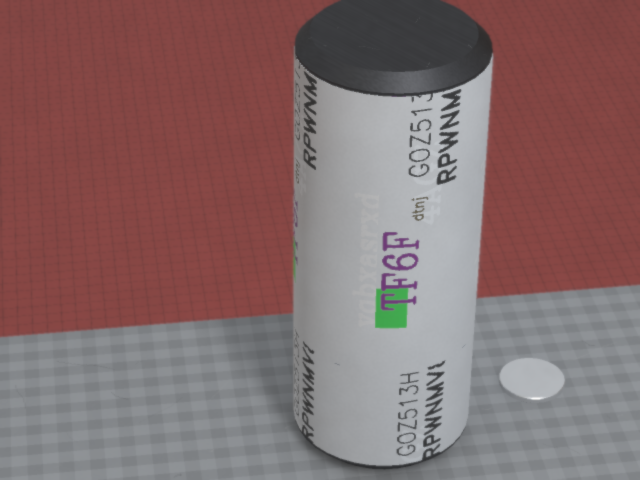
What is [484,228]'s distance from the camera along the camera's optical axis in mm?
1822

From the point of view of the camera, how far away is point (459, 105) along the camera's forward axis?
1.593ft

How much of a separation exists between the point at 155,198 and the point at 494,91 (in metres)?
0.418

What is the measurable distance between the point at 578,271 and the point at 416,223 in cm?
128.2

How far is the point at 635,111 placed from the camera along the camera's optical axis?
2.012 meters

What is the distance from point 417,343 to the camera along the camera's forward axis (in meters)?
0.523

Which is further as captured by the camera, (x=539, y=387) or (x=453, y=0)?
(x=453, y=0)

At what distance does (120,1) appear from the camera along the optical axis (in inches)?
87.25

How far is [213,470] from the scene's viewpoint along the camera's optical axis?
55.2cm

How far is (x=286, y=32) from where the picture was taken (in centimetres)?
215.5

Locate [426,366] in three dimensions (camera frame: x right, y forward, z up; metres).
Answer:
(0.030, 0.530, -0.036)

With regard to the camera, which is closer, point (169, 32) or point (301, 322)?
point (301, 322)

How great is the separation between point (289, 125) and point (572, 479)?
1448 mm

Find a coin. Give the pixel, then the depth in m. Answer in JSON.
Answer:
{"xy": [531, 380], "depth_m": 0.585}

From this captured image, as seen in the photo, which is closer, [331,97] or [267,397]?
[331,97]

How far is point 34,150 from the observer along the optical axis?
193.5cm

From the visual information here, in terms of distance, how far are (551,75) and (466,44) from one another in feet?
5.271

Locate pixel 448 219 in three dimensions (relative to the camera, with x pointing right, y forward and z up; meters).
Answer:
(0.035, 0.504, 0.006)
